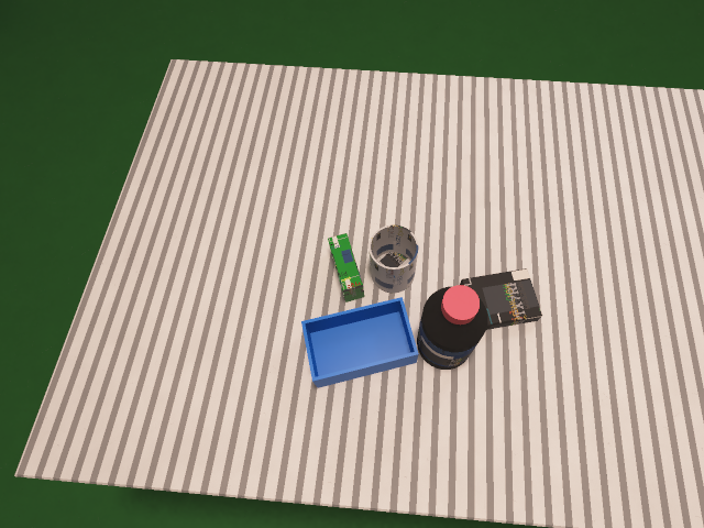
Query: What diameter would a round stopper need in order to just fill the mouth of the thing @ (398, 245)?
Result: 4.6 centimeters
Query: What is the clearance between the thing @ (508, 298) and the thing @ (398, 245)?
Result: 5.0 centimeters
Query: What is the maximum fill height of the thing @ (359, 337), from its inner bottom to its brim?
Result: 3.4 centimeters
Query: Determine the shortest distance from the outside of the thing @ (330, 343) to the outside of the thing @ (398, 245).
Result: 1.9 centimeters
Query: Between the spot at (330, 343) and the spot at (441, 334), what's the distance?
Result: 14.1 centimeters
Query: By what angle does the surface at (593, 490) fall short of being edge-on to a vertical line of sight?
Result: 90 deg
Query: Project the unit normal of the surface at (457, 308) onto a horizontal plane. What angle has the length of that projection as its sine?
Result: 0 deg
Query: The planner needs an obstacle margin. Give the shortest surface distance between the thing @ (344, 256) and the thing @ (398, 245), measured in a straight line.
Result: 1.4 centimeters
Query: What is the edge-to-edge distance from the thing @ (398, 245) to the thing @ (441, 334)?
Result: 4.3 centimeters
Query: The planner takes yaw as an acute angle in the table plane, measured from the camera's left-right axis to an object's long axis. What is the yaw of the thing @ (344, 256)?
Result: 74 deg
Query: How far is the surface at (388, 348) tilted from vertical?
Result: 90 deg
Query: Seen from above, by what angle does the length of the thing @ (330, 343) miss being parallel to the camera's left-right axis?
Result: 13 deg
